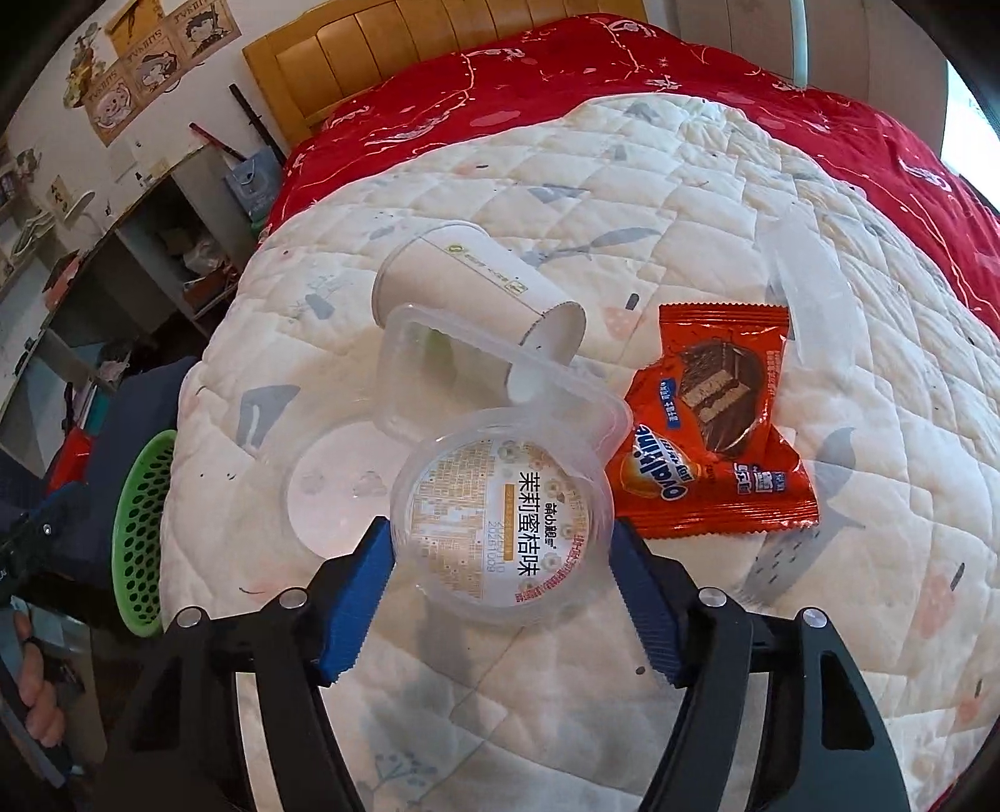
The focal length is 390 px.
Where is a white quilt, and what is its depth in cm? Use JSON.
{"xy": [647, 193], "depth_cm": 25.9}
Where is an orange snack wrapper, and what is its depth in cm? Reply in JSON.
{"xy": [703, 463], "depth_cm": 11.7}
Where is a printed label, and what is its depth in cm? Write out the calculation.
Position in the image: (498, 519)
Opposite edges: (452, 452), (545, 591)
Size in the image = √((545 - 452)² + (591 - 452)²) = 167 px
Physical size ≈ 5.2 cm
Distance = focal length · physical size / size in the image = 390 · 5.2 / 167 = 12.1 cm
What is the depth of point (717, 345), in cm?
13.8
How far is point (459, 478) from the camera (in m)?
0.119
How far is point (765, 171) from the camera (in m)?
0.278
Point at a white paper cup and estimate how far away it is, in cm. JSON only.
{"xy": [453, 269], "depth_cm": 15.7}
